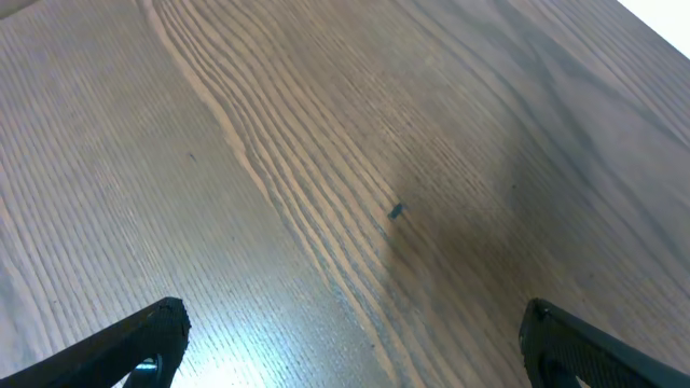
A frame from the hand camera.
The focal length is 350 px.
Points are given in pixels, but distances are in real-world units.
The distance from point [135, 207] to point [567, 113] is 36.0 cm.
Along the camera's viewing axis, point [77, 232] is 26.8 cm out.
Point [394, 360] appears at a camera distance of 23.8 cm.
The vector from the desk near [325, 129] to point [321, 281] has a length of 12.2 cm.
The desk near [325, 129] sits 29.0 cm from the camera.
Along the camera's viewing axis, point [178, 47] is 31.7 cm out.
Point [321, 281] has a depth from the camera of 25.5 cm.
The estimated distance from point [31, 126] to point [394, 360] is 35.1 cm.
